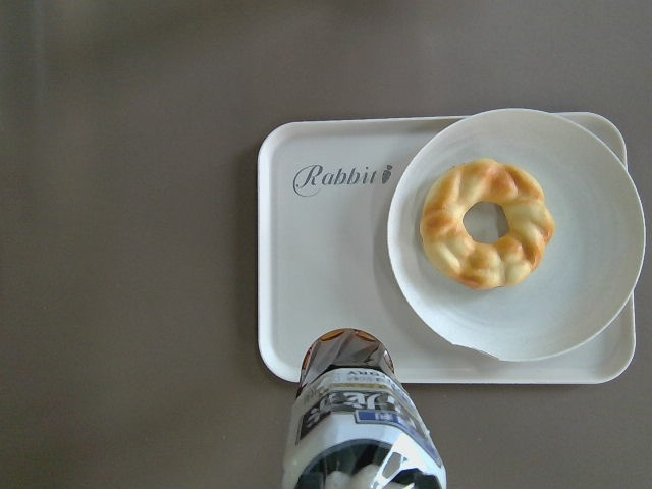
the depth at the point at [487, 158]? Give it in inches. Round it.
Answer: 16
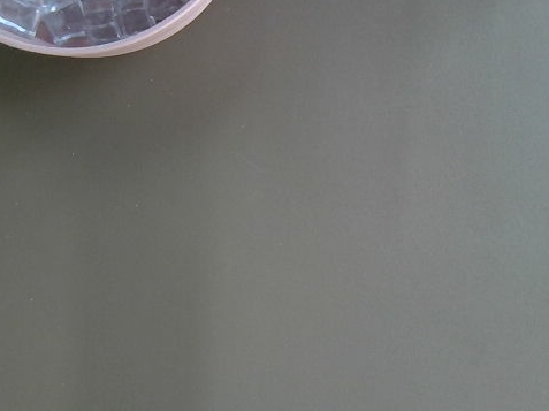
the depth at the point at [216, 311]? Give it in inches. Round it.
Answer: 15
